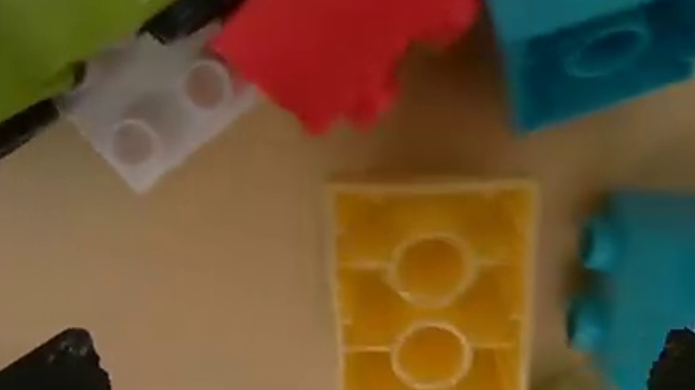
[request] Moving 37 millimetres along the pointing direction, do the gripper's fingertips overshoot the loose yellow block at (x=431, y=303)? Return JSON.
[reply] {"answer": true}
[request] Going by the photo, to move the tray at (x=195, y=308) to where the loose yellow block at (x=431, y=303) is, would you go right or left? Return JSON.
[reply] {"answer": "right"}
